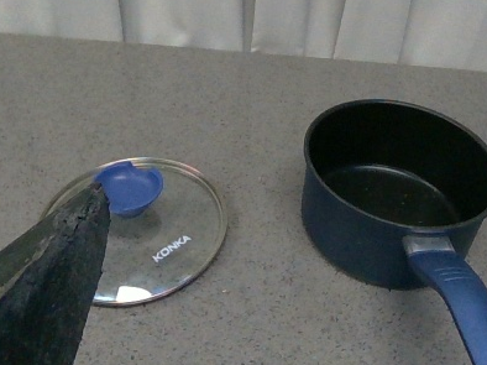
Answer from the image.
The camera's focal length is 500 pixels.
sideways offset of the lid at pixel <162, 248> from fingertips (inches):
left by 3.9
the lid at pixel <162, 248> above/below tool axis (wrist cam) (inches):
down by 9.9
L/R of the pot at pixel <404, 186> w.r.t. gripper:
right
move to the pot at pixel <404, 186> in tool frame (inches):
right by 5.3, down by 10.0 and forward by 12.7
